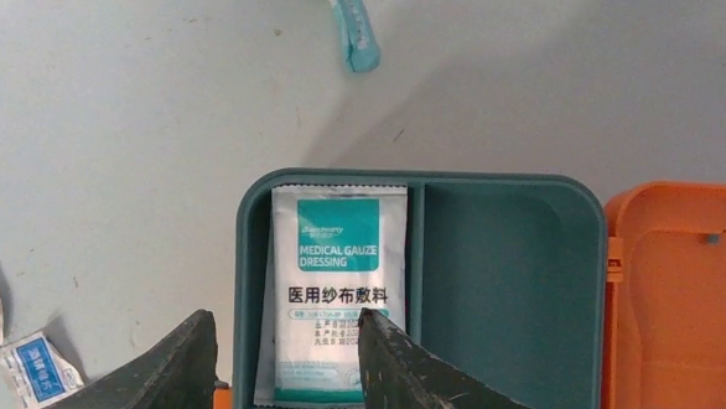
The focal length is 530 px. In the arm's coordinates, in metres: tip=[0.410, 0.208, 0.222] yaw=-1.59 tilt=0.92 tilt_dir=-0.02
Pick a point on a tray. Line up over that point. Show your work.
Tray: at (508, 279)
Spot straight below the gripper: (286, 302)
Error right in the picture: about 0.104 m
Error up in the picture: about 0.010 m
Picture right, in the arm's axes = (cos(yaw), sin(yaw)) = (cos(-1.59), sin(-1.59)) = (-0.019, -1.000)
Picture up, in the arm's axes = (-sin(yaw), cos(yaw)) = (1.000, -0.019)
Move = error right * picture right + error up * picture up = 0.104 * (-0.019, -1.000) + 0.010 * (1.000, -0.019) = (0.008, -0.104) m
Target = tip + move = (0.410, 0.208) + (0.008, -0.104) = (0.418, 0.104) m
Distance to move = sqrt(0.008^2 + (-0.104)^2) = 0.104 m
Lined up to begin with (within 0.02 m)? 0.104 >= 0.02, so no
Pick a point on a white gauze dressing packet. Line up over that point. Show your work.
White gauze dressing packet: at (337, 281)
Spot straight below the gripper: (286, 302)
Error right in the picture: about 0.023 m
Error up in the picture: about 0.008 m
Picture right, in the arm's axes = (cos(yaw), sin(yaw)) = (cos(-1.59), sin(-1.59)) = (-0.019, -1.000)
Picture up, in the arm's axes = (-sin(yaw), cos(yaw)) = (1.000, -0.019)
Move = error right * picture right + error up * picture up = 0.023 * (-0.019, -1.000) + 0.008 * (1.000, -0.019) = (0.008, -0.023) m
Target = tip + move = (0.410, 0.208) + (0.008, -0.023) = (0.418, 0.185) m
Distance to move = sqrt(0.008^2 + (-0.023)^2) = 0.024 m
Lined up to begin with (within 0.02 m)? 0.024 >= 0.02, so no
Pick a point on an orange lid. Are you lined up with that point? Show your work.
Orange lid: at (706, 298)
Spot straight below the gripper: (286, 302)
Error right in the picture: about 0.227 m
Error up in the picture: about -0.001 m
Picture right, in the arm's axes = (cos(yaw), sin(yaw)) = (cos(-1.59), sin(-1.59)) = (-0.019, -1.000)
Picture up, in the arm's axes = (-sin(yaw), cos(yaw)) = (1.000, -0.019)
Move = error right * picture right + error up * picture up = 0.227 * (-0.019, -1.000) + (-0.001) * (1.000, -0.019) = (-0.005, -0.227) m
Target = tip + move = (0.410, 0.208) + (-0.005, -0.227) = (0.405, -0.019) m
Distance to move = sqrt((-0.005)^2 + (-0.227)^2) = 0.227 m
Lined up (within 0.02 m)? 0.227 >= 0.02, so no
